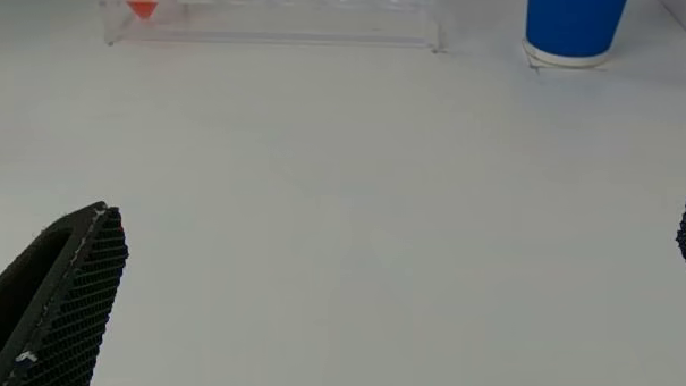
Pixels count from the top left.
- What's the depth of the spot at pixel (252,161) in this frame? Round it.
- About 41 cm.
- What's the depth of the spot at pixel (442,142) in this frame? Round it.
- About 43 cm.
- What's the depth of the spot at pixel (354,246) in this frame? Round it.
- About 35 cm.
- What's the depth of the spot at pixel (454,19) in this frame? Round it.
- About 58 cm.
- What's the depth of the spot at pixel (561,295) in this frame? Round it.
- About 32 cm.
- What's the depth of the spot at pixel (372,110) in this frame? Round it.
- About 46 cm.
